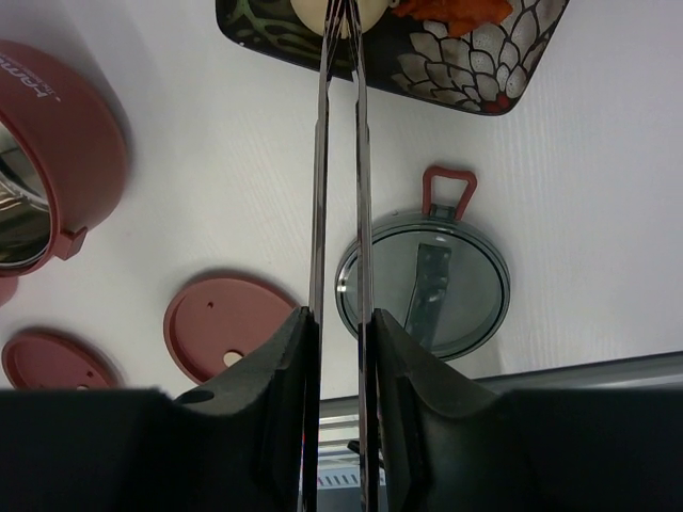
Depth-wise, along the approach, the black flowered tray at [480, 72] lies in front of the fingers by 167 millimetres.
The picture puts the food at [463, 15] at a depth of 229 millimetres.
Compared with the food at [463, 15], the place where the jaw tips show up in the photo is lower.
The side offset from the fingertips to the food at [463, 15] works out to 68 millimetres to the right.
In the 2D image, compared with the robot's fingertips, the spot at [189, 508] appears lower.
